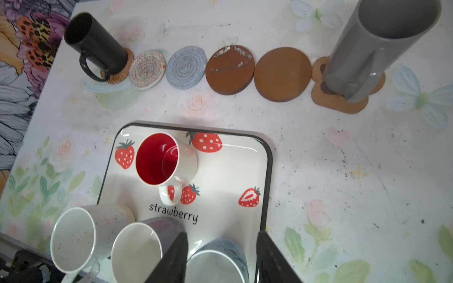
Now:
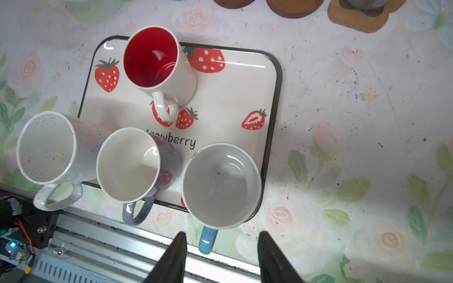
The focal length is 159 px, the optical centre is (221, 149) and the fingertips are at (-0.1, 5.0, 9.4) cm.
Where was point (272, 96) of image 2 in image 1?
[264, 177]
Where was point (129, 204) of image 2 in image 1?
out of view
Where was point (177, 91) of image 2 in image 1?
[180, 174]
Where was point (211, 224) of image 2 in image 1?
out of view
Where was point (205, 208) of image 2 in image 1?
out of view
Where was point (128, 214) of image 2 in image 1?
out of view
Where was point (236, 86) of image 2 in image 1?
[232, 165]
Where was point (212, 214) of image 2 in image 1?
out of view
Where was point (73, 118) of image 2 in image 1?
[94, 209]
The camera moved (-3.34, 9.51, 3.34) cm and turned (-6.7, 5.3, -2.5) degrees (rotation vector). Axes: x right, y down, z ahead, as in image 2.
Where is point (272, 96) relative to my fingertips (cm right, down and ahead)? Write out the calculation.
Same point in image 1: (264, 177)
Lens distortion: small, but non-square pixels can throw off triangulation
Depth by eye ≈ 26.1 cm
Right of the camera ≈ 8.3 cm
Down from the camera ≈ -8.1 cm
From the fingertips = (right, down, depth) − fingertips = (8.3, -8.1, 26.1) − (-0.1, 5.0, 9.4) = (8.4, -13.1, 16.7) cm
Between the fingers? no
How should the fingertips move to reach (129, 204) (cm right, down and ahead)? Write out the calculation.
Same point in image 1: out of view, so can't triangulate
Depth by eye ≈ 20.1 cm
Right of the camera ≈ -11.7 cm
Down from the camera ≈ 6.5 cm
From the fingertips = (right, down, depth) − fingertips = (-11.7, 6.5, 20.1) − (-0.1, 5.0, 9.4) = (-11.6, 1.5, 10.7) cm
Between the fingers? no
